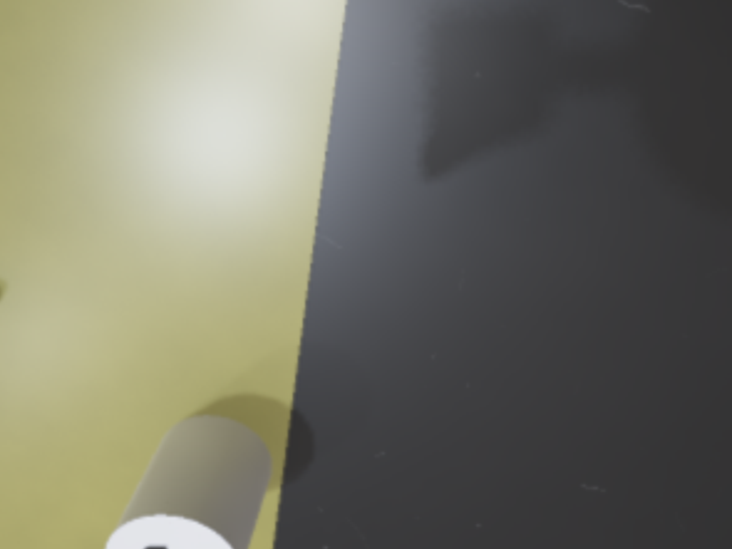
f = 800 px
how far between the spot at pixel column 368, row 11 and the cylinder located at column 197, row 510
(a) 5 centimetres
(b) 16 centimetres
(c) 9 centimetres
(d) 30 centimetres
(b)
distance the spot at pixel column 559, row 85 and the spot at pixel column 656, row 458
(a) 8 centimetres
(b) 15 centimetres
(b)
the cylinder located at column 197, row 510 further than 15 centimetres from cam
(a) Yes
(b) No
(a)
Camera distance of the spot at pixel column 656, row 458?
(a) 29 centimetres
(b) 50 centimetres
(a)
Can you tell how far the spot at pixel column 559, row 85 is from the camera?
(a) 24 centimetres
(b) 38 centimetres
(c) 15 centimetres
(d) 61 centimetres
(a)
